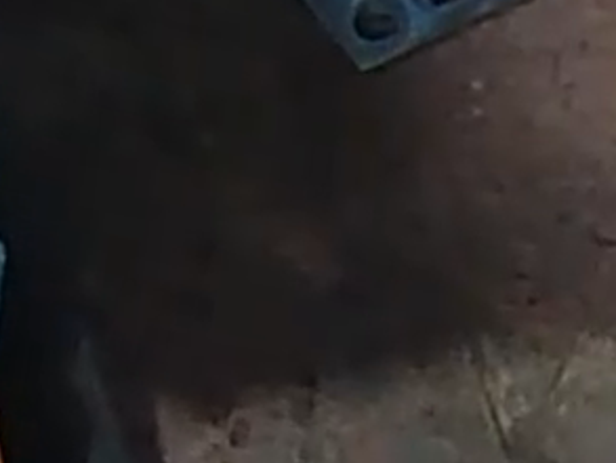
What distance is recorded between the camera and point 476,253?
36.4 cm

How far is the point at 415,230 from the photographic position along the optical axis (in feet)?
1.213

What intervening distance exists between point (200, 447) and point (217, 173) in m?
0.077

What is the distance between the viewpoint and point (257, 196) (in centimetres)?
37.8

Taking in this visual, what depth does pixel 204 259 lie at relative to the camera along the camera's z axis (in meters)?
0.365

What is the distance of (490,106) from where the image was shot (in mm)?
391

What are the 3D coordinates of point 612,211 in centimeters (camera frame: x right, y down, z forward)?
(7.6, -0.5, 36.7)

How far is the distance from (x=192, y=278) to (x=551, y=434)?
94mm

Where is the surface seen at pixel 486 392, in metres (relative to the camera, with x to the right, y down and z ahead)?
(0.041, 0.037, 0.341)

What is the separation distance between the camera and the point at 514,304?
0.355 m

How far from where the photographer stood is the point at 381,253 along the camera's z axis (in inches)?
14.42

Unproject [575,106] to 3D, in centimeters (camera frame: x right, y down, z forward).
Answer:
(7.0, -3.3, 38.8)

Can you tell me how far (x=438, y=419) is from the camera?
33.8 centimetres

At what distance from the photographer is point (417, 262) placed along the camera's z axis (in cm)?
36.4

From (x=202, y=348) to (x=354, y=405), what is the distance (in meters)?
0.038
